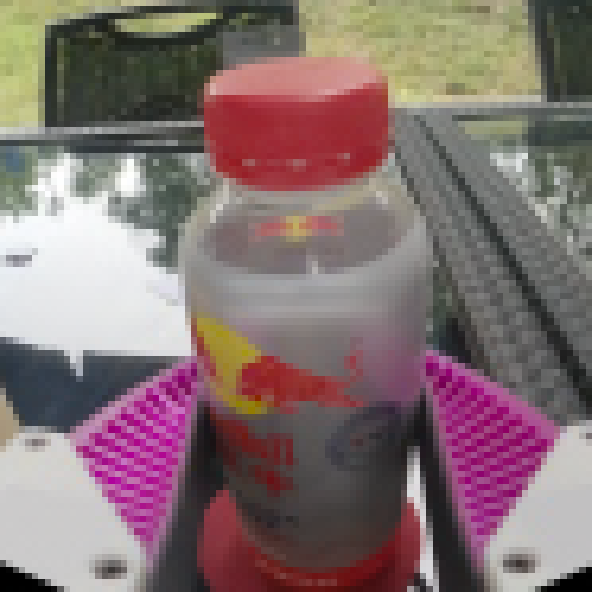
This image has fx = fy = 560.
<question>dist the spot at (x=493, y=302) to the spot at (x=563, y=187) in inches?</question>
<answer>7.9</answer>
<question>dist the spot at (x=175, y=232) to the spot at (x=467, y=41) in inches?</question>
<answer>106.9</answer>
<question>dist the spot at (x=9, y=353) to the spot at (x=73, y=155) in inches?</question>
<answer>14.7</answer>
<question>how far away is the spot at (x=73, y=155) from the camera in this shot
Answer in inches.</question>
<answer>24.3</answer>
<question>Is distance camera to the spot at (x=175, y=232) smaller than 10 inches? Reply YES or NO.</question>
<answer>NO</answer>
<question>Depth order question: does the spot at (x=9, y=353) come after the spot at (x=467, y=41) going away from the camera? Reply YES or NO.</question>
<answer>NO</answer>
